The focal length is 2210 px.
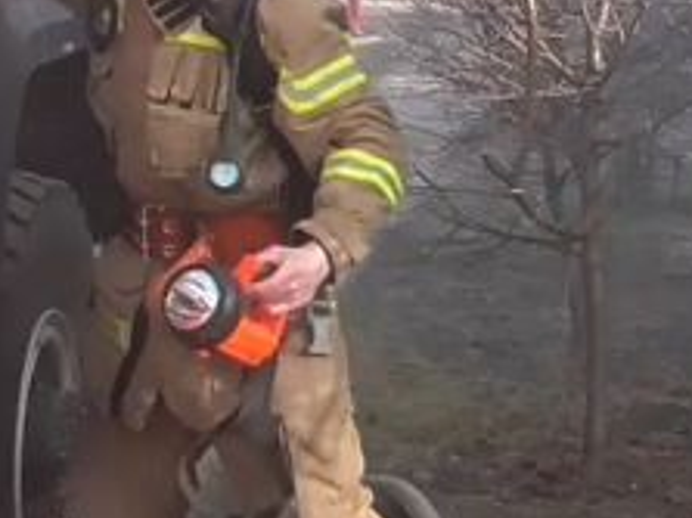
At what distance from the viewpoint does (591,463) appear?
19.9 feet

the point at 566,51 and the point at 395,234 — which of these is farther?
the point at 395,234

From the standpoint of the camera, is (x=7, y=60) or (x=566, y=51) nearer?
(x=7, y=60)

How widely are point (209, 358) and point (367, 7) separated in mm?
5817

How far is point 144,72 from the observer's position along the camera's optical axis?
3540mm

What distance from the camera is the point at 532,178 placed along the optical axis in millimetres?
7882

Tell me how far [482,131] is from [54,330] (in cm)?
373

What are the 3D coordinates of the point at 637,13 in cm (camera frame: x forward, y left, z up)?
(597, -79, 67)

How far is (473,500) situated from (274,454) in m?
2.33

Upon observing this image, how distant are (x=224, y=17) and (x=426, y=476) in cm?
293

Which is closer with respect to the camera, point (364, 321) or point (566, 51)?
point (566, 51)

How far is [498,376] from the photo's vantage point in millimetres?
7561

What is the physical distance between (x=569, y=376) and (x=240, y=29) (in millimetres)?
3952

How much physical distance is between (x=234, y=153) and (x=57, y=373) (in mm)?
680

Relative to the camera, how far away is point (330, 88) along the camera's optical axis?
11.5ft

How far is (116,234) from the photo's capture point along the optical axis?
3.91 m

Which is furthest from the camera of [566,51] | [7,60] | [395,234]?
[395,234]

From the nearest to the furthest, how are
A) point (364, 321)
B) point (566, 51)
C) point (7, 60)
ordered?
point (7, 60) < point (566, 51) < point (364, 321)

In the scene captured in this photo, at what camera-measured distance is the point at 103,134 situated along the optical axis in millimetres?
4011

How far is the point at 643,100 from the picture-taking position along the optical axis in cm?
726

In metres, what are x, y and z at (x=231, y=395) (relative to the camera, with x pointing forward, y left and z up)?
(3.61, 0.19, -0.22)

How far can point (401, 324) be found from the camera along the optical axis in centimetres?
861

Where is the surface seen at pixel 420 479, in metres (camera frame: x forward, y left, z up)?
(6.19, -0.21, -0.61)
